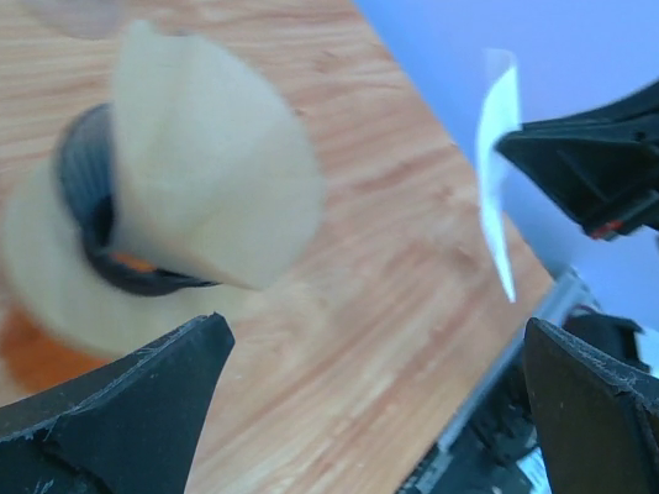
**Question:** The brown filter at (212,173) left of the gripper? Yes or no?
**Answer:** Yes.

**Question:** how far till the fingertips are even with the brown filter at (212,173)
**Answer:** 7.2 cm.

